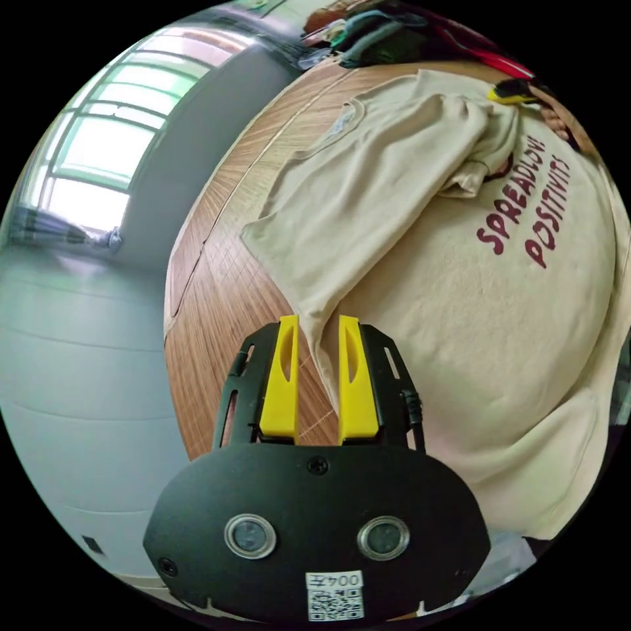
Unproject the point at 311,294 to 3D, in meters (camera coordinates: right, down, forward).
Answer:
(-0.008, -0.034, 0.229)

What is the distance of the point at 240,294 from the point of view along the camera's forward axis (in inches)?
14.19

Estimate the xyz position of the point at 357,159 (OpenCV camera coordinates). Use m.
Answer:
(0.056, -0.229, 0.200)

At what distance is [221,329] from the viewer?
396 millimetres

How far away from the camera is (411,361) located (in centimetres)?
15.5

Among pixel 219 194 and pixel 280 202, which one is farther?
pixel 219 194

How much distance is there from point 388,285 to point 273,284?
0.615 ft

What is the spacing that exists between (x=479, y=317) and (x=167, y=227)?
93.56 inches

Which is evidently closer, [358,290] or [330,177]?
[358,290]

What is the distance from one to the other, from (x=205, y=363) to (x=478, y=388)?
55.1cm

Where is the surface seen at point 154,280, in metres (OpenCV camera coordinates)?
(-1.961, -0.498, 1.691)

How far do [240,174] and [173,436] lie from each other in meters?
1.331

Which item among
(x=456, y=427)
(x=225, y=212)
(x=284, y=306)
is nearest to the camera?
(x=456, y=427)

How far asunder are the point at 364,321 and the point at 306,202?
0.215 metres

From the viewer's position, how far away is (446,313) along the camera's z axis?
0.463 feet

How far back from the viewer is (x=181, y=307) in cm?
66.1

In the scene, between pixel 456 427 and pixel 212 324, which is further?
pixel 212 324

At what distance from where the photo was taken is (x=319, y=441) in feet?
0.684

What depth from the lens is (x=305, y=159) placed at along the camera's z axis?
0.292 m

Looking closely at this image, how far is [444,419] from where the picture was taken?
128mm

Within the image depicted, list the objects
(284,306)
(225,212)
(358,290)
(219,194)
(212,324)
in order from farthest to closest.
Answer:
(219,194), (225,212), (212,324), (284,306), (358,290)

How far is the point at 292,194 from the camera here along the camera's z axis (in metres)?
0.284

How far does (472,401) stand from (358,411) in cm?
12.9
